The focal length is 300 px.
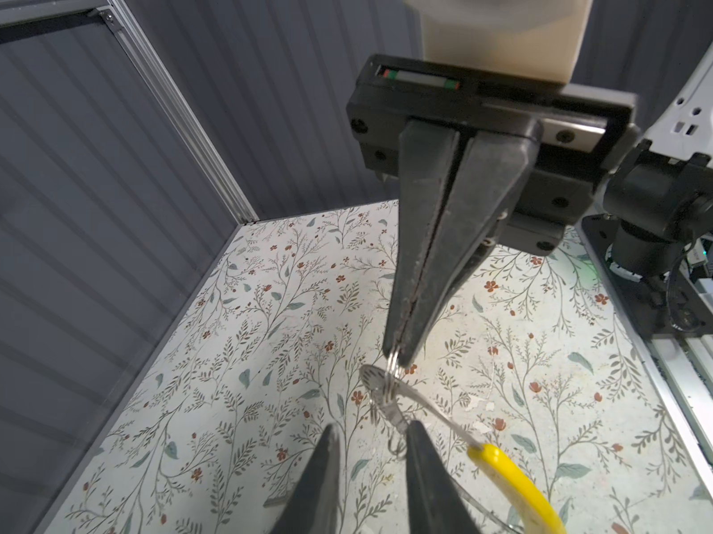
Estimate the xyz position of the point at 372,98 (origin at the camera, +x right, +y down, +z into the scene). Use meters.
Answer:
(0.006, -0.060, 0.115)

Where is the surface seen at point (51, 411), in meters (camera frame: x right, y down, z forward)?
(-0.434, 0.192, 0.451)

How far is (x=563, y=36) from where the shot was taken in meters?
0.088

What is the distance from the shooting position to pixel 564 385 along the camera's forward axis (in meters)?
0.313

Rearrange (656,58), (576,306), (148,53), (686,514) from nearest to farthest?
(686,514) → (576,306) → (656,58) → (148,53)

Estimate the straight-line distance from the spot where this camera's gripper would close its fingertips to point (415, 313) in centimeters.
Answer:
4.0

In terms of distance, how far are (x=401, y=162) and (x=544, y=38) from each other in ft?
0.182

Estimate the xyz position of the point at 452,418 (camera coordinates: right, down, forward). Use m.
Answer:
(0.108, 0.157, 0.328)

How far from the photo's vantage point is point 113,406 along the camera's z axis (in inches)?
20.53

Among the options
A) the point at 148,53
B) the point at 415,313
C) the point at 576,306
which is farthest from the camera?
the point at 148,53

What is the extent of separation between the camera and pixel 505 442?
0.297m

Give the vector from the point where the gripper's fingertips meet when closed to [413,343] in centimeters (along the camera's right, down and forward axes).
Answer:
(1.6, -2.7, 0.8)

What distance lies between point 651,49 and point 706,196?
1.208 feet

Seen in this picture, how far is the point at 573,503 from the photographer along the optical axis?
0.824 feet

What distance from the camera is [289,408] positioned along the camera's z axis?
40.1 centimetres

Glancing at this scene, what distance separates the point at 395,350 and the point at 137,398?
22.25 inches

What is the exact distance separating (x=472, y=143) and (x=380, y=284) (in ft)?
1.331

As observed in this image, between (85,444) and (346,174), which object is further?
(346,174)

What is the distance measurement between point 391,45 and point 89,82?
0.518 meters

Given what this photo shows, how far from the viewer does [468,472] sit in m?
0.291

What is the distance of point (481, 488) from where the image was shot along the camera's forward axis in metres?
0.280

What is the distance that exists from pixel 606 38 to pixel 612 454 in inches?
22.36

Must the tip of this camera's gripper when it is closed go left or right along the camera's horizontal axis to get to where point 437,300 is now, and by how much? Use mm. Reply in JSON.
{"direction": "right", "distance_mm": 23}

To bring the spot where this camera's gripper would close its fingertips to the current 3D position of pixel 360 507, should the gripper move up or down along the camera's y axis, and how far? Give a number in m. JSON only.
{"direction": "down", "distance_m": 0.176}

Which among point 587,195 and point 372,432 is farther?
point 372,432

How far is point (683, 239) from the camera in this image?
28.6 centimetres

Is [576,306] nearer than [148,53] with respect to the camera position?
Yes
